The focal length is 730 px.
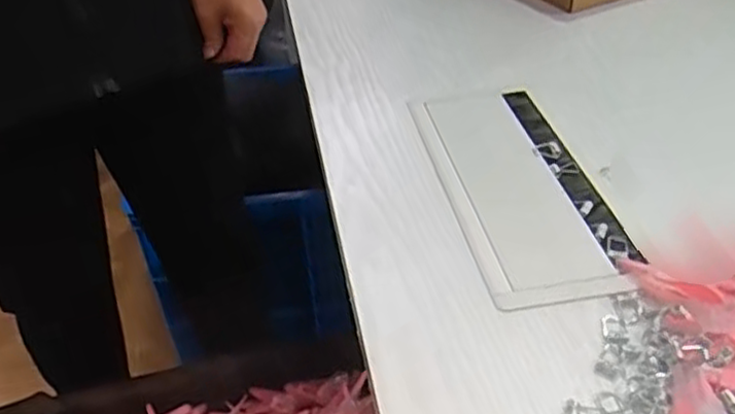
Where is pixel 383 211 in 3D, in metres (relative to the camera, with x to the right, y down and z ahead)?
(0.013, 0.004, 0.575)

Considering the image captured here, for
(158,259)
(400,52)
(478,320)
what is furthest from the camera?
(158,259)

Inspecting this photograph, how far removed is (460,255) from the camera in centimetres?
53.5

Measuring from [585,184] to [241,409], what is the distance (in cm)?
50.4

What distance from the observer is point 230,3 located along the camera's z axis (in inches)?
26.17

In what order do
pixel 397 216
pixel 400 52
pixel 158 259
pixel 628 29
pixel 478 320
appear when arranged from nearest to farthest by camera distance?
pixel 478 320 → pixel 397 216 → pixel 400 52 → pixel 628 29 → pixel 158 259

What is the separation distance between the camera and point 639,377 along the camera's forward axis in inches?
17.21

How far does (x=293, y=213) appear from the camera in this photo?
115.1 cm

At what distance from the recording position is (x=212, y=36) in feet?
2.237

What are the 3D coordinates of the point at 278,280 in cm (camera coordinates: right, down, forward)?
(-15.2, 12.6, 124.8)

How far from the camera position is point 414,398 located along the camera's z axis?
43.9 centimetres

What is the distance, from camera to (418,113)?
68.4 cm

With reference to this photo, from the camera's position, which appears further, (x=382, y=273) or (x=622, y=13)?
(x=622, y=13)

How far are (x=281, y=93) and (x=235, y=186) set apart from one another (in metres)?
0.155

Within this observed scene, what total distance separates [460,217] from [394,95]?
0.617ft

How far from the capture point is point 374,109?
68.7 cm

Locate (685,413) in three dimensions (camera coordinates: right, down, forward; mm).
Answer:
(174, 113, 401)

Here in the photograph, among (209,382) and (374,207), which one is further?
(209,382)

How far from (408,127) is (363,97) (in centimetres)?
6.9

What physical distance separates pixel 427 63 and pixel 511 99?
101mm

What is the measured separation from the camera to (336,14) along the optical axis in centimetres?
85.1

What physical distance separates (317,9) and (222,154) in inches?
10.08

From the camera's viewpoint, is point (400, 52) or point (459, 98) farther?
point (400, 52)
